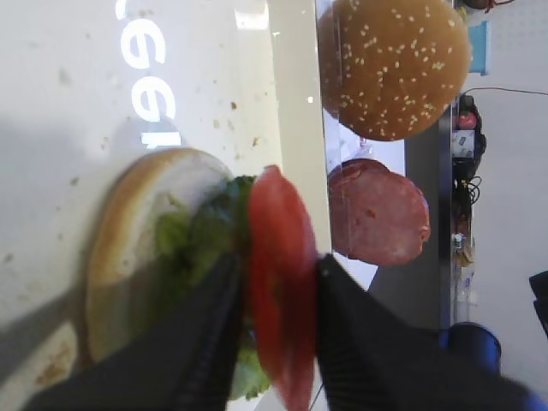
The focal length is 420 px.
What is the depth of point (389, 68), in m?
0.232
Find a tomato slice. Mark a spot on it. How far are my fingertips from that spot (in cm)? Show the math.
Where the fingertips would meet: pixel (278, 282), depth ≈ 12.1 cm
Tomato slice: pixel (284, 254), depth ≈ 10.5 cm
Ahead = object depth - fingertip depth = 10.5 - 12.1 = -1.6 cm
Right of the fingertips ≈ 0.1 cm
Down from the fingertips ≈ -1.1 cm
Total distance = √(ahead² + right² + down²) = √((-1.6)² + 0.1² + (-1.1)²) = 1.9 cm
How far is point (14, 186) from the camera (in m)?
0.105
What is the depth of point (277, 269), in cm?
10.4
